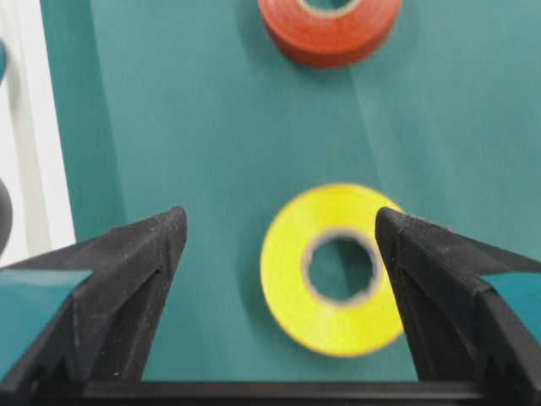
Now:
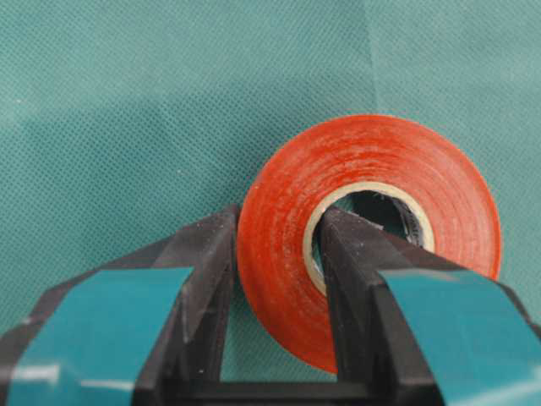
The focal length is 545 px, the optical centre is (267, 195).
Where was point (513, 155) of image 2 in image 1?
out of view
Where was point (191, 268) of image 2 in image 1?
on the gripper
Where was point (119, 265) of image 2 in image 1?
on the gripper
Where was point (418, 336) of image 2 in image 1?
on the gripper
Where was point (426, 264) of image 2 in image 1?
on the gripper
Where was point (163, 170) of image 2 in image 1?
out of view
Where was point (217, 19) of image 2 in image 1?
out of view
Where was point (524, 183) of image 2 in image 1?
out of view
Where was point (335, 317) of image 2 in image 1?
on the gripper
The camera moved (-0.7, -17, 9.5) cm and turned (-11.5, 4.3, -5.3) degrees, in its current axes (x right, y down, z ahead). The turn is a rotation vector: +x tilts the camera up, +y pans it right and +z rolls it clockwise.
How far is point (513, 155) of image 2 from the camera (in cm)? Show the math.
Match in image 1: out of view, so can't triangulate
Depth by eye: about 17.5 cm
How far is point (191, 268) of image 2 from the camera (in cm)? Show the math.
Match in image 1: it moves with the camera, so can't triangulate
Depth by eye: about 10.9 cm
